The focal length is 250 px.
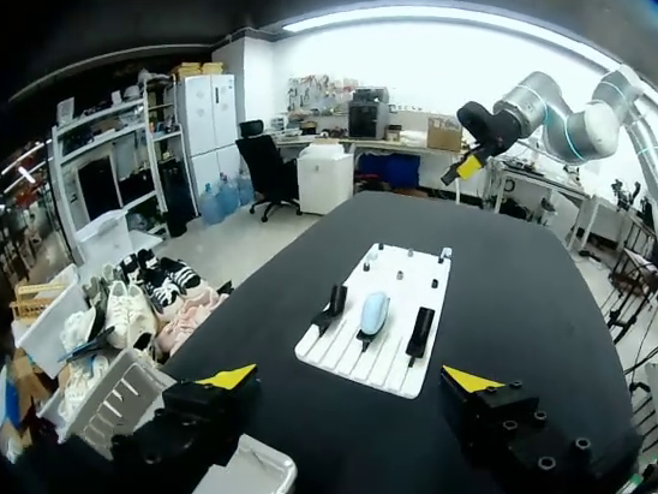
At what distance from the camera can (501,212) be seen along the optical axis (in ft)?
7.42

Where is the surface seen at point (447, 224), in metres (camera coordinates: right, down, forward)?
(0.307, -0.066, 0.612)

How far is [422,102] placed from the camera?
2.57 metres

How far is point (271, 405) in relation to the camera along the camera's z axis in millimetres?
235

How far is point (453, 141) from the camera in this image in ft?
6.94

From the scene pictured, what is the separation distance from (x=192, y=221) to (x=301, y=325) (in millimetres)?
3212

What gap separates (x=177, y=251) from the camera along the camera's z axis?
2.30 meters

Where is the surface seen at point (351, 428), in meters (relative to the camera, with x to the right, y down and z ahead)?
(0.019, 0.181, 0.206)

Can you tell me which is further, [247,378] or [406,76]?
[406,76]

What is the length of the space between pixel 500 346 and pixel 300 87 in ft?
12.91

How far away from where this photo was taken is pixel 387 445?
0.607ft

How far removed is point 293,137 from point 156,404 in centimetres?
342.9

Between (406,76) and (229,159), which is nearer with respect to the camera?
(406,76)

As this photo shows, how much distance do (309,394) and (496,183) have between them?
2650 millimetres

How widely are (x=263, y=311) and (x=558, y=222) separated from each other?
315.1 centimetres

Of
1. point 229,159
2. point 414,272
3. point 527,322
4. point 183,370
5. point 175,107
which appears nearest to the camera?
point 183,370

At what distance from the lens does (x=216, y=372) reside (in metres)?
0.28

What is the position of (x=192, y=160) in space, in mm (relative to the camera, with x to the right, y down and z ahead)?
(-1707, -1114, 2717)

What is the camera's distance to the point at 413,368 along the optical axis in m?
0.26

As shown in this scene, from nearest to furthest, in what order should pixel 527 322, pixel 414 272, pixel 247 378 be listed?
pixel 247 378 < pixel 527 322 < pixel 414 272

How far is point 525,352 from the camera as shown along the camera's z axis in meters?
0.25

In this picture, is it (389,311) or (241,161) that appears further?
(241,161)

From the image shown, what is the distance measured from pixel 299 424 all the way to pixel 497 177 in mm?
2578
